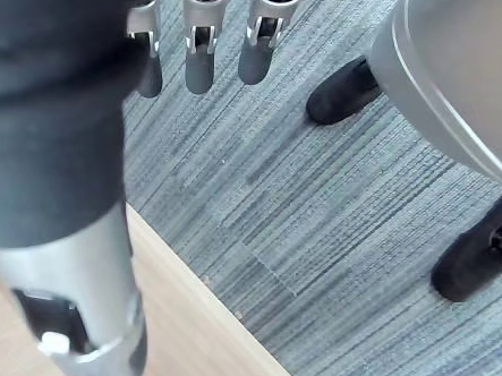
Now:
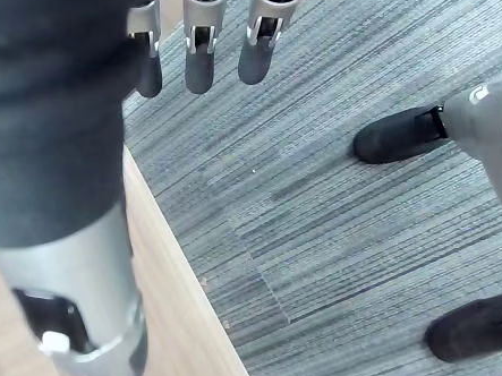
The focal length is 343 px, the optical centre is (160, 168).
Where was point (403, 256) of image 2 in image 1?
[381, 204]
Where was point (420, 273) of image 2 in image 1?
[401, 216]
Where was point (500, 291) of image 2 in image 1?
[478, 213]
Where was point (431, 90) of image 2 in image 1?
[363, 42]
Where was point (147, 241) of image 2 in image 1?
[142, 257]
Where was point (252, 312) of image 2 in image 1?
[258, 296]
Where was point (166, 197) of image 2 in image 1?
[149, 209]
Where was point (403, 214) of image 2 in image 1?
[371, 165]
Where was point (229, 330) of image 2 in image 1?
[243, 319]
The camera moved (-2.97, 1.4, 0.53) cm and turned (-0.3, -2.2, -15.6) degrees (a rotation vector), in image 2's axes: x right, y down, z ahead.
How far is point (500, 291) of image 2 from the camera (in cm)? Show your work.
Match in image 1: (478, 213)
Lens distortion: too large to triangulate
Estimated depth ≈ 46.8 cm
